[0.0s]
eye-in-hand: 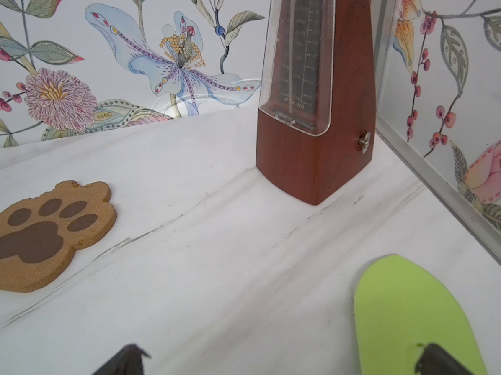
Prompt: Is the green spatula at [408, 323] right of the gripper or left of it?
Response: right

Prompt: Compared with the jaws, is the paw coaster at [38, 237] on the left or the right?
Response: left

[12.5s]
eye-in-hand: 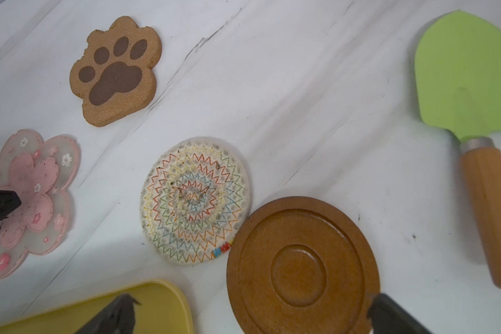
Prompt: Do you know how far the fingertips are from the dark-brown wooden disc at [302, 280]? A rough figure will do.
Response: 99 mm

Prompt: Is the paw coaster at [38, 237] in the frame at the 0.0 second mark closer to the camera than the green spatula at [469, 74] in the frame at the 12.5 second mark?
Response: no

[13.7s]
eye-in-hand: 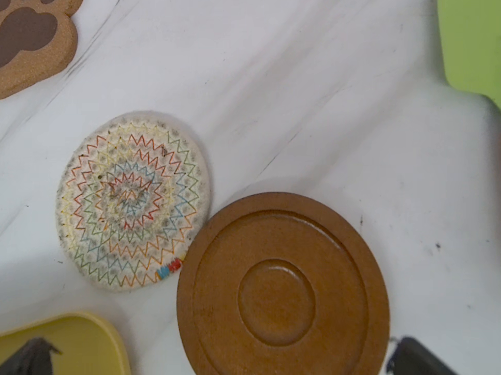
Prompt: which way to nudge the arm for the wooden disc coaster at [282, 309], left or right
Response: right

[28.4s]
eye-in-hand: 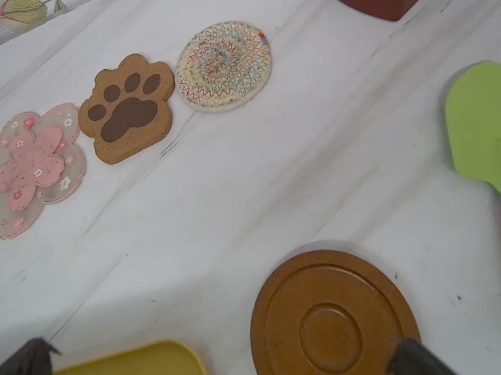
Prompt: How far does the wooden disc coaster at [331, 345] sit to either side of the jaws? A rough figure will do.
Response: 78 mm to the right

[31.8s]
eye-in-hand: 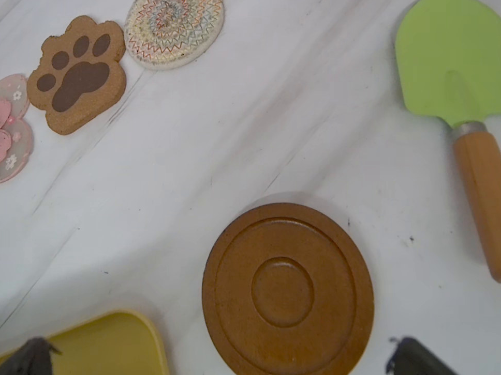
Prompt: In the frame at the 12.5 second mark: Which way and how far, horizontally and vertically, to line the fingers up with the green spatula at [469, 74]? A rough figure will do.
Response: 170 mm to the right / 66 mm up

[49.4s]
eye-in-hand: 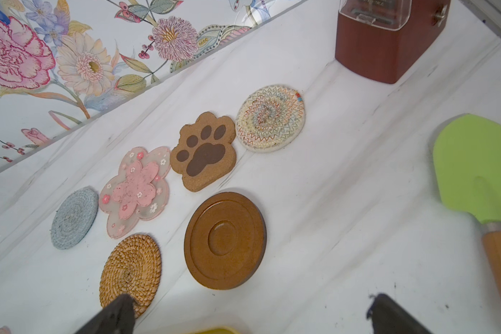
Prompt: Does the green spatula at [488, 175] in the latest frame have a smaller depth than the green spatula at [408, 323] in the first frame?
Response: no

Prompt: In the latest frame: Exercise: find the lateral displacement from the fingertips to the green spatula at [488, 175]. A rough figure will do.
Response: 219 mm to the right

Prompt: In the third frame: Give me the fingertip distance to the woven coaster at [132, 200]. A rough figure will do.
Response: 138 mm

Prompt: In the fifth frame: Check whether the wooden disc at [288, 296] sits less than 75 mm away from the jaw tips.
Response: no

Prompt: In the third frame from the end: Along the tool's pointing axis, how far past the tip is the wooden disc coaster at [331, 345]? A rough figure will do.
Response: 94 mm

